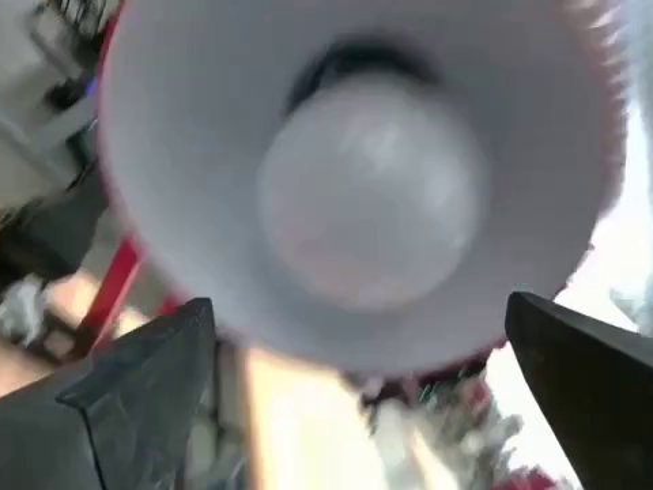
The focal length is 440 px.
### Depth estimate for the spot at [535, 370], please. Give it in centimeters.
~9.5 cm

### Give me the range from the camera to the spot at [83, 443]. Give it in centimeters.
~6.2 cm

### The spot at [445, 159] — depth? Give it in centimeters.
~13.2 cm

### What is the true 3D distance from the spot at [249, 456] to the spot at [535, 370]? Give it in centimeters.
~77.3 cm

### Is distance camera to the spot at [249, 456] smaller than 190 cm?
yes

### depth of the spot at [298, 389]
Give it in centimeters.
~110.2 cm

